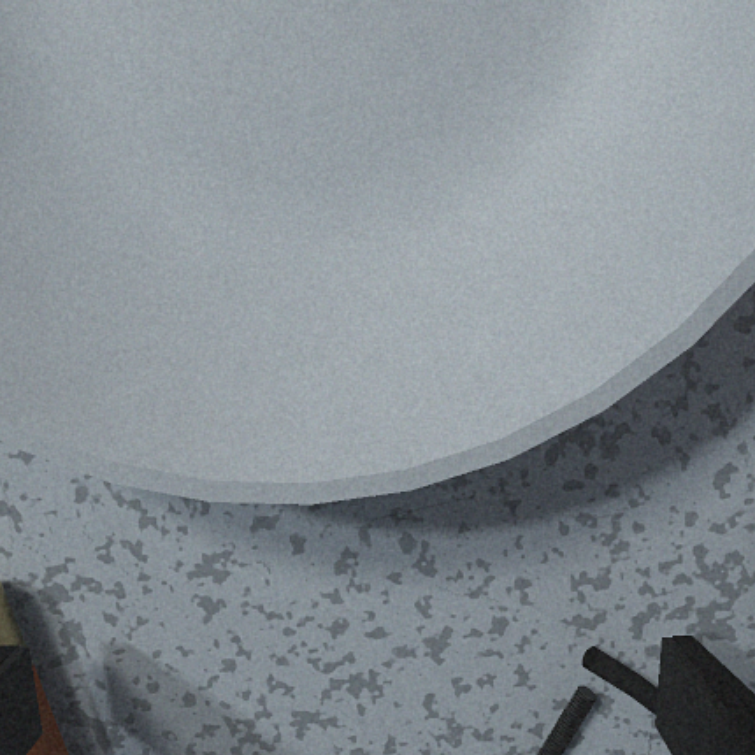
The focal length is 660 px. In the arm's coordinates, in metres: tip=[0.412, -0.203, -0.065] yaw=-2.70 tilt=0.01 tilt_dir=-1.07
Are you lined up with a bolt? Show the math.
Bolt: at (552, 750)
Where the gripper would land: (350, 640)
Gap right in the picture ≈ 0.038 m
Gap up in the picture ≈ -0.022 m
Picture right, in the arm's axes = (cos(yaw), sin(yaw)) = (cos(-2.70), sin(-2.70)) = (-0.904, -0.427)
Picture up, in the arm's axes = (-sin(yaw), cos(yaw)) = (0.427, -0.904)
Move = gap right × picture right + gap up × picture up = 0.038 × (-0.904, -0.427) + (-0.022) × (0.427, -0.904) = (-0.044, 0.004) m
New position = tip + move = (0.412, -0.203) + (-0.044, 0.004) = (0.368, -0.199) m
Distance to move = √((-0.044)² + 0.004²) = 0.044 m
Lined up (within 0.02 m)? 0.044 ≥ 0.02, so no
